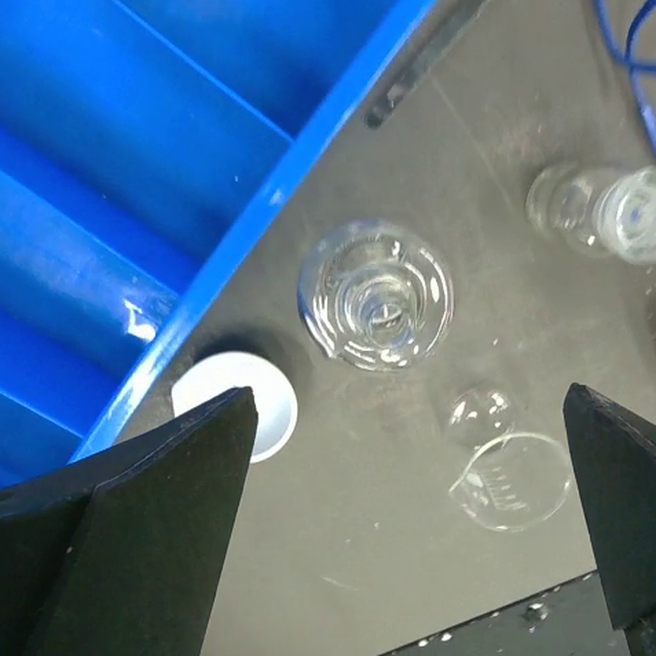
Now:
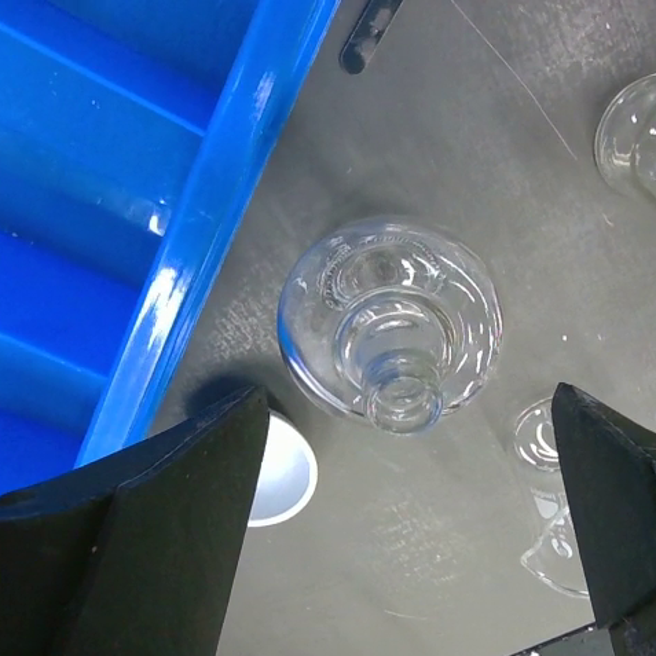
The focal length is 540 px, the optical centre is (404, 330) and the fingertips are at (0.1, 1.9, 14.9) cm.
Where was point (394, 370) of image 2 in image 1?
[383, 310]
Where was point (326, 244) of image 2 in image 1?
[339, 232]
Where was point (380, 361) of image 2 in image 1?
[371, 309]
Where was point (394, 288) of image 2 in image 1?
[384, 263]
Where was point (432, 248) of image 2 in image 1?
[412, 243]
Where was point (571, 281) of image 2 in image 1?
[503, 298]
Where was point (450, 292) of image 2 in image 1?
[422, 272]
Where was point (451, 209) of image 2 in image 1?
[425, 229]
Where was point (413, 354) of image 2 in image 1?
[395, 305]
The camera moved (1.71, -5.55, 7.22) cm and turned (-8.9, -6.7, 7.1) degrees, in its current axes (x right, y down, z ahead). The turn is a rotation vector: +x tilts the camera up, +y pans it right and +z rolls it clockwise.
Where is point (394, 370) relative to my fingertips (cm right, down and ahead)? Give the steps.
Same point in image 1: (383, 310)
Lens distortion: small
Without the rotation = (383, 310) rotated by (8.9, 6.7, -7.1) degrees = (439, 224)
Shift in y = 224 - 370 = -146 px
Pixels from centre = 224 - 330 = -106 px
Depth = (focal length * move down - pixels from centre * move ahead) / shift = (540 * (-5.55) - (-106) * 7.22) / (-146) = (-2997 - (-765.32)) / (-146) = -2231.68 / (-146) = 15.3 cm
Right of the camera = (x - centre x) * depth / focal length = (394 - 404) * 15.3 / 540 = -0.3 cm
Down from the camera = (y - centre y) * depth / focal length = (370 - 330) * 15.3 / 540 = 1.1 cm
From the fingertips = (right, down, depth) - fingertips = (-0.3, 1.1, 15.3) - (0.1, 1.9, 14.9) = (-0.4, -0.8, 0.4) cm
If I closed now, would that point be between the fingertips? maybe
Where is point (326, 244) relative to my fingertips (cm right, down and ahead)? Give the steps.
Same point in image 1: (339, 232)
Lens distortion: small
Without the rotation = (339, 232) rotated by (8.9, 6.7, -7.1) degrees = (384, 149)
Shift in y = 149 - 244 = -95 px
Pixels from centre = 149 - 330 = -181 px
Depth = (focal length * move down - pixels from centre * move ahead) / shift = (540 * (-5.55) - (-181) * 7.22) / (-95) = (-2997 - (-1306.82)) / (-95) = -1690.18 / (-95) = 17.8 cm
Right of the camera = (x - centre x) * depth / focal length = (326 - 404) * 17.8 / 540 = -2.6 cm
Down from the camera = (y - centre y) * depth / focal length = (244 - 330) * 17.8 / 540 = -2.8 cm
From the fingertips = (right, down, depth) - fingertips = (-2.6, -2.8, 17.8) - (0.1, 1.9, 14.9) = (-2.7, -4.7, 2.9) cm
If I closed now, would that point be between the fingertips? no
